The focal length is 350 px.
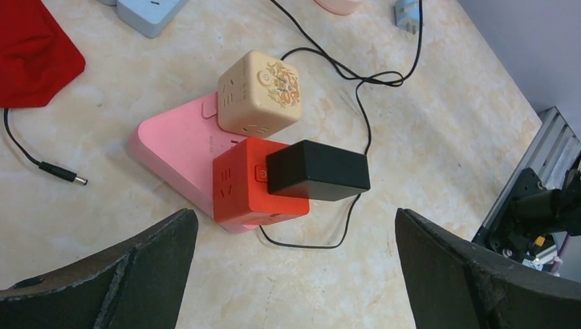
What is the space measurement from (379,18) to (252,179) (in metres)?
0.403

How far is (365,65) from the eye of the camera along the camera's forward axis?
0.493m

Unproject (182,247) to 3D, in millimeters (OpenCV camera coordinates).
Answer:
(-41, 32, 131)

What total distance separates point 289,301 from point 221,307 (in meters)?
0.069

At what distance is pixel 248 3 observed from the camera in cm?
43.3

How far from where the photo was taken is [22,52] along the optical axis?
0.282 metres

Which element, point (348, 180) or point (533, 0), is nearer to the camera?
point (348, 180)

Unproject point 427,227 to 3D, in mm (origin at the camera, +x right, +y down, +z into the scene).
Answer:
(48, 22, 119)

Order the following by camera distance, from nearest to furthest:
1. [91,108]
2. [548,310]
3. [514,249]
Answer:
[548,310]
[91,108]
[514,249]

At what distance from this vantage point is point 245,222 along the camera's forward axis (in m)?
0.293

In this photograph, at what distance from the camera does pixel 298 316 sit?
341 millimetres

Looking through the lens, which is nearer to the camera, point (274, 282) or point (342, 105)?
point (274, 282)

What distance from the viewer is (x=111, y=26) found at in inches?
13.68

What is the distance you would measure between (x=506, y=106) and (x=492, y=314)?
67.1cm

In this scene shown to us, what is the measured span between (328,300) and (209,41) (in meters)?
0.312

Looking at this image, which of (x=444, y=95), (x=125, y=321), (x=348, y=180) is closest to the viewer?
(x=125, y=321)

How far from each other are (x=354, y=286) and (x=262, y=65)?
0.827ft

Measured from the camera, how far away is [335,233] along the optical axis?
389 mm

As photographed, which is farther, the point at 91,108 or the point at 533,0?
the point at 533,0

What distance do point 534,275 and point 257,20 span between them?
0.418m

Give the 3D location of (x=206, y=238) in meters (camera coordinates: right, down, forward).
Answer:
(-0.079, 0.070, 0.326)

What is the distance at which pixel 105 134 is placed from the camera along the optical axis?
315 millimetres

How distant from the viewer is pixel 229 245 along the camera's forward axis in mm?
333
